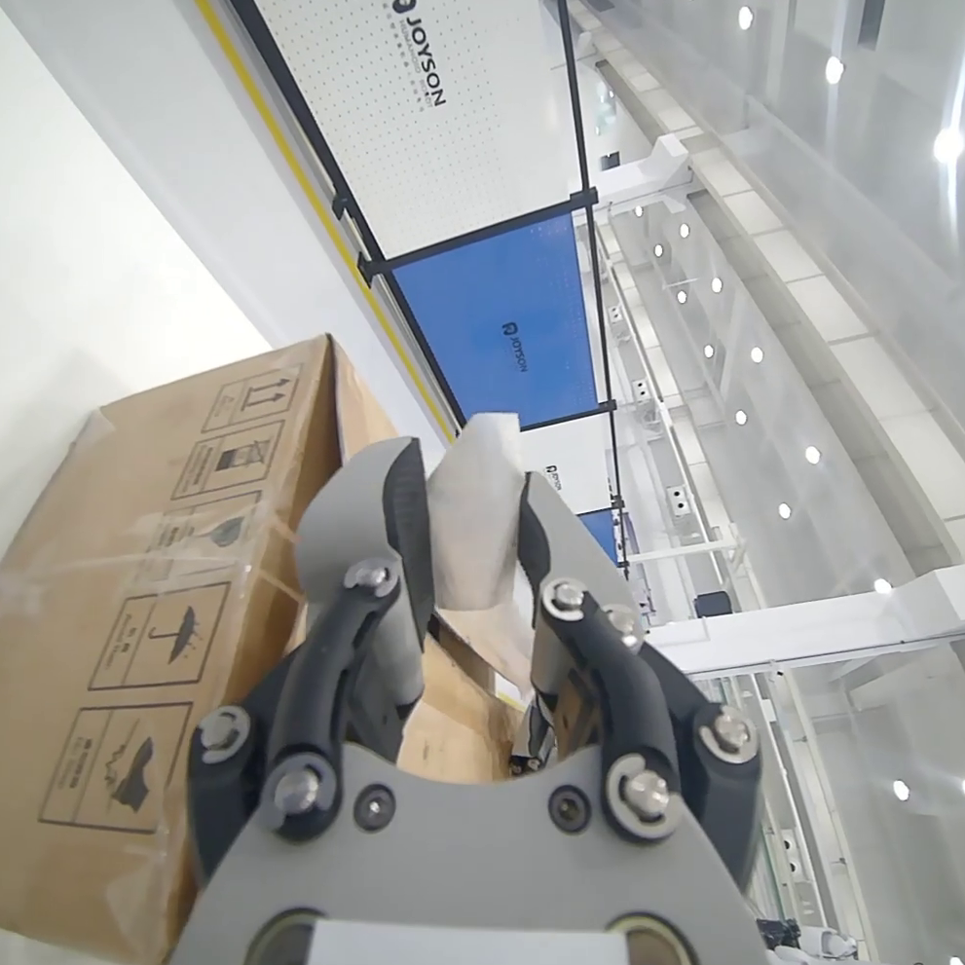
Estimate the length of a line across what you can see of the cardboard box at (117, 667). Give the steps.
Physical size ≈ 22.5 cm
Edges: (6, 927), (250, 360)
Size in pixels = √((250 − 6)² + (927 − 360)²) = 617 px
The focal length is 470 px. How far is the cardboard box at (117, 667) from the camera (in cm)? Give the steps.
Distance from the camera = focal length × physical size / size in pixels = 470 × 22.5 / 617 = 17.1 cm
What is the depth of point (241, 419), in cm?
21.2
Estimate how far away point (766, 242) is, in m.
6.166
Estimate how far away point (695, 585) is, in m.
6.324
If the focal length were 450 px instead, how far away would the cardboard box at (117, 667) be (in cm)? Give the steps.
Distance from the camera = focal length × physical size / size in pixels = 450 × 22.5 / 617 = 16.4 cm
